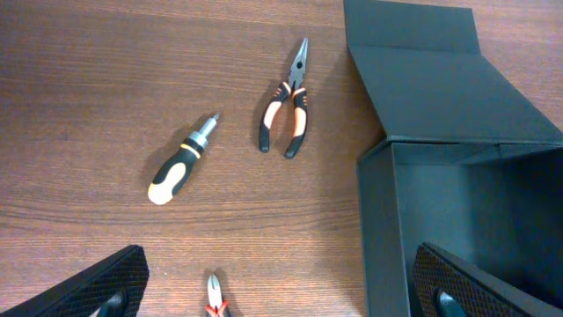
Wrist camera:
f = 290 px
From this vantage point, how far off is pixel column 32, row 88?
Its depth is about 32.6cm.
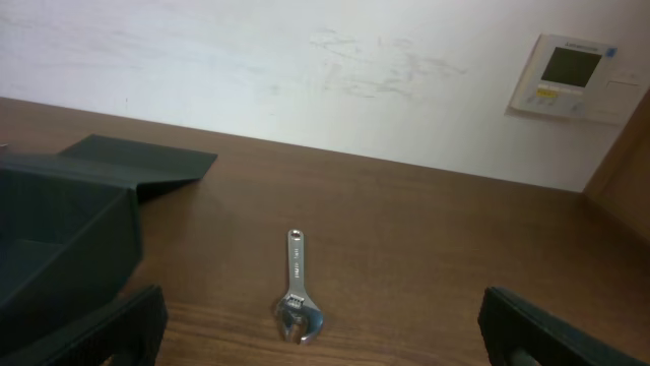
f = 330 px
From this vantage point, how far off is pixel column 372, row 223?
Its depth is about 44.2cm.
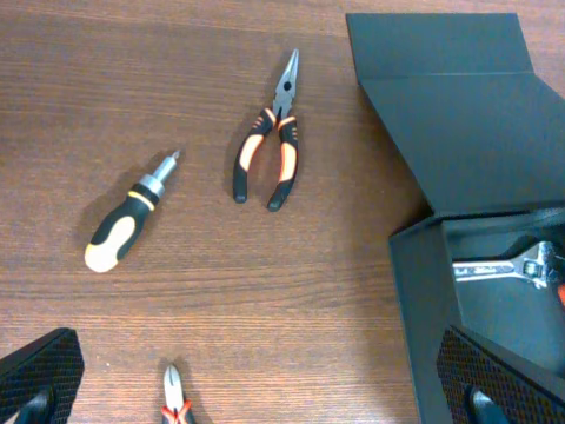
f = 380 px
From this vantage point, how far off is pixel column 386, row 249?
Its depth is about 35.0cm.
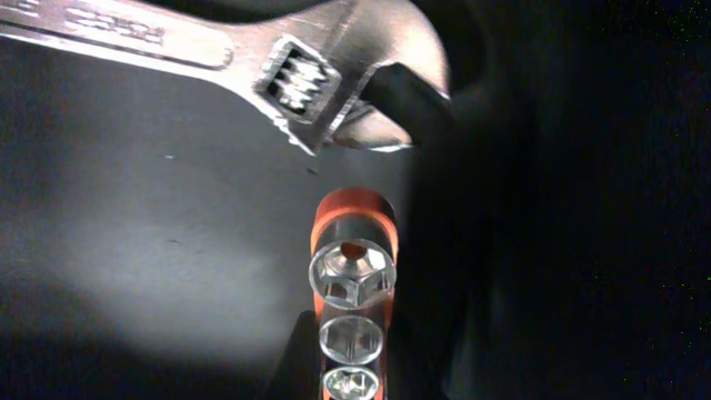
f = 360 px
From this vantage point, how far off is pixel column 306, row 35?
Its depth is about 8.9cm.
